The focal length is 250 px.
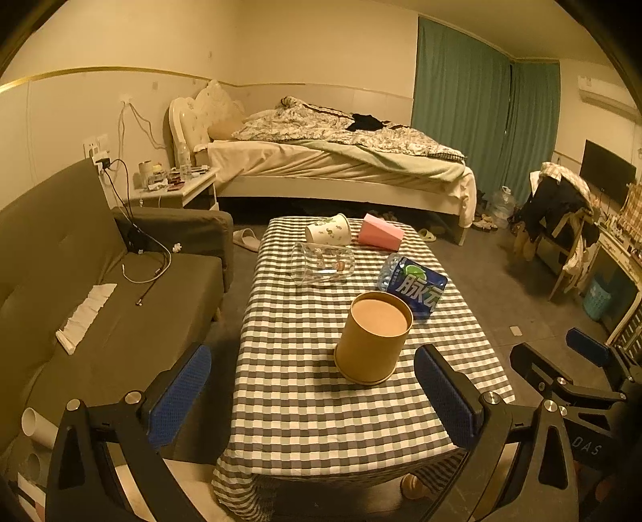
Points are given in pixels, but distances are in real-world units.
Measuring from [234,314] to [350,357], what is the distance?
2.797ft

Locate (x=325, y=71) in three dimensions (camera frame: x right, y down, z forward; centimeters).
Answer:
(15.5, -233.9, 211.9)

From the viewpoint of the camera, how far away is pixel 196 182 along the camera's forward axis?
42.75 inches

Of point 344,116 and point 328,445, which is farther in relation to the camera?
point 344,116

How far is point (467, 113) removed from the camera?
226.5cm

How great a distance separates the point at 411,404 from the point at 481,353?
16.7cm

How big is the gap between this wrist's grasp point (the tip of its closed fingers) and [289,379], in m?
0.18

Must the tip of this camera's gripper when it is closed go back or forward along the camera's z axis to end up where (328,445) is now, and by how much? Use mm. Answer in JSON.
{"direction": "forward", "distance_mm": 89}

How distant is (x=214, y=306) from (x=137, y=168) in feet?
3.10

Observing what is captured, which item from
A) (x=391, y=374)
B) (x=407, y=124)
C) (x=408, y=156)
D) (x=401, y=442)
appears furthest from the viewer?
(x=407, y=124)

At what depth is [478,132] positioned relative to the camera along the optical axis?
2396 millimetres

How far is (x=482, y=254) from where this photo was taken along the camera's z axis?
164.1 centimetres

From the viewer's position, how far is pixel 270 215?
1798 millimetres

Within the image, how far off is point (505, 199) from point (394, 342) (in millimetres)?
2864

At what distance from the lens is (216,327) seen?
96.9 cm

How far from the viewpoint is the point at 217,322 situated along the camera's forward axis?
3.246ft

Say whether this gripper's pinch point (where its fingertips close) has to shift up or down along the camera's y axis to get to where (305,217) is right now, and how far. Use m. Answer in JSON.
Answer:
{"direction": "up", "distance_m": 0.190}

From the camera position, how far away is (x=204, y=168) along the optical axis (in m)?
1.21

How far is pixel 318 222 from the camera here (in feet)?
1.66

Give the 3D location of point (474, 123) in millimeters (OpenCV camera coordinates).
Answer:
(2216, -2063, 2326)

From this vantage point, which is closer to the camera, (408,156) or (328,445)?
(328,445)

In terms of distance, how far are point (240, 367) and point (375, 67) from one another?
3.21 metres

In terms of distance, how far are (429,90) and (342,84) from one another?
3.685 ft

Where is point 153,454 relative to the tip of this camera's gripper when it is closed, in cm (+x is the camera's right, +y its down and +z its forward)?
(-4.1, 1.2, -8.9)

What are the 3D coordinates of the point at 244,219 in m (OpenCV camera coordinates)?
(-0.490, -0.411, 1.736)

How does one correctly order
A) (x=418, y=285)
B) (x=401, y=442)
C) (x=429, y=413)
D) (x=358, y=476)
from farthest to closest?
(x=418, y=285) > (x=429, y=413) > (x=401, y=442) > (x=358, y=476)

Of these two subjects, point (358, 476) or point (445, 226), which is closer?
point (358, 476)
